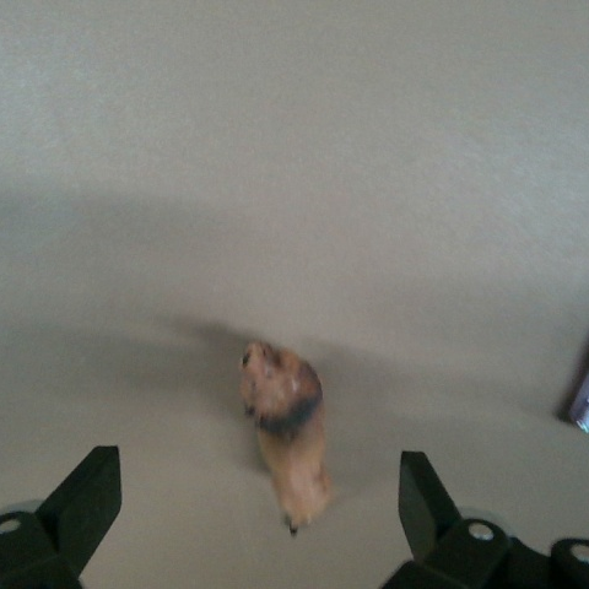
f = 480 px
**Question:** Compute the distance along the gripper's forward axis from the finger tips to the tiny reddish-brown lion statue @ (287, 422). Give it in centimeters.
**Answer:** The tiny reddish-brown lion statue @ (287, 422) is 2.3 centimeters ahead.

